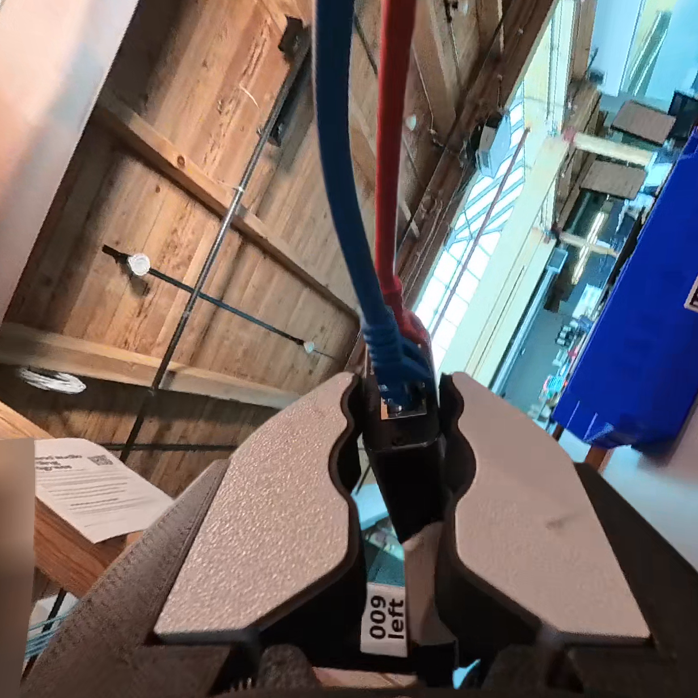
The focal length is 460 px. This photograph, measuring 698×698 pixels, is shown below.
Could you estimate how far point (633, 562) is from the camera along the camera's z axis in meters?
0.064

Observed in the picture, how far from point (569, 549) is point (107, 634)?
6.9cm

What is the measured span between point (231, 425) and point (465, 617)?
469.8 cm

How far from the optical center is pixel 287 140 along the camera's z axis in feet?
12.806

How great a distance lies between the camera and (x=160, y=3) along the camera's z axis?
2.755 m

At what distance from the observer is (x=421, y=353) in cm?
12.3

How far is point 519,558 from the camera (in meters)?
0.067

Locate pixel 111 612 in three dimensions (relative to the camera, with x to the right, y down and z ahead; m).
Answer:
(-0.034, 0.038, 0.065)

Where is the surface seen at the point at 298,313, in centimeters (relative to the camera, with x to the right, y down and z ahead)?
(-47.5, -31.1, 488.2)

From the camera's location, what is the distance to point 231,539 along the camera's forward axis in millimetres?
76

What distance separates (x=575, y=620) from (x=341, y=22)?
92mm

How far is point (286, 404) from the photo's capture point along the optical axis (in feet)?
15.621

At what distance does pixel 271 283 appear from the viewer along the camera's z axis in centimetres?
434.7

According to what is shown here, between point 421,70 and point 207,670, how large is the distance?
19.348ft

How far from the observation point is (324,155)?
0.281 feet

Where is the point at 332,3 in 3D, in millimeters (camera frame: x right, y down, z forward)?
(-1, -47, 71)
